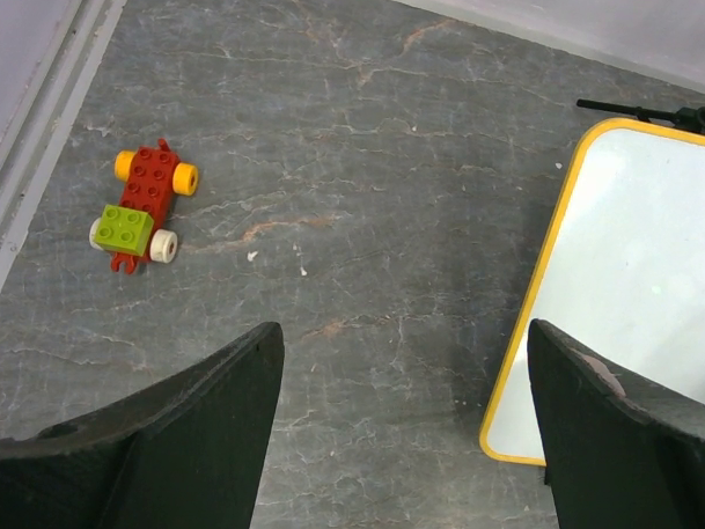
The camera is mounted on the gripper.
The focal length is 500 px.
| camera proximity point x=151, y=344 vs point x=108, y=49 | Point x=151, y=344 |
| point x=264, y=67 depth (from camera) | 20 in |
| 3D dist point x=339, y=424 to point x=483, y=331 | 6 in |
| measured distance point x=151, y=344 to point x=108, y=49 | 11 in |
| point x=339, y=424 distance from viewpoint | 17 in |
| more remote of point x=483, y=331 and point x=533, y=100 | Point x=533, y=100 |
